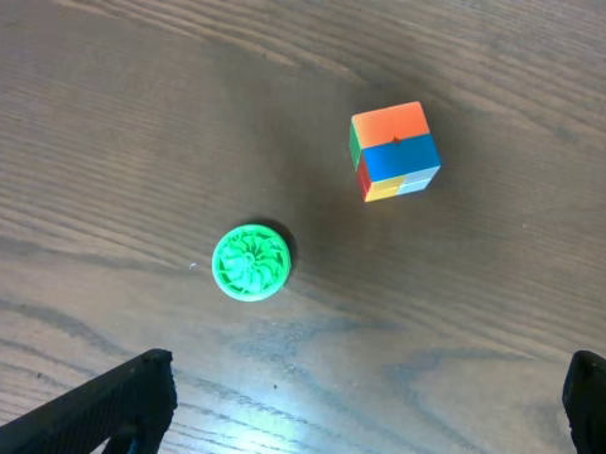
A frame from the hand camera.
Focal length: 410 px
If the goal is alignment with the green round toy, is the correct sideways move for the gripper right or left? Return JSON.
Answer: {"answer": "left"}
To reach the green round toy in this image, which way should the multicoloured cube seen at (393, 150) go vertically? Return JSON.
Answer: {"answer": "down"}
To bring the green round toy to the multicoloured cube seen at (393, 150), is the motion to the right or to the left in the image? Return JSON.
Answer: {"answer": "right"}
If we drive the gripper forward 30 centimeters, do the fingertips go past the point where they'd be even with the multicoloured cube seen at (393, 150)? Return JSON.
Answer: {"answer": true}
